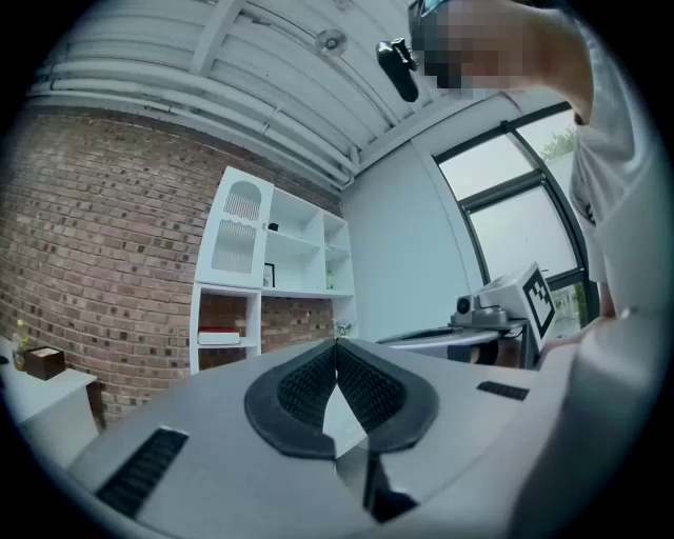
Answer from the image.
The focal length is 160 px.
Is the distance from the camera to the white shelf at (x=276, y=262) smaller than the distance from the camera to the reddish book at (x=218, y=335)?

nope

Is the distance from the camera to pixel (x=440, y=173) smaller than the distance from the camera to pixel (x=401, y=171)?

yep

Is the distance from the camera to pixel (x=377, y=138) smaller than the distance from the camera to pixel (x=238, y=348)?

nope

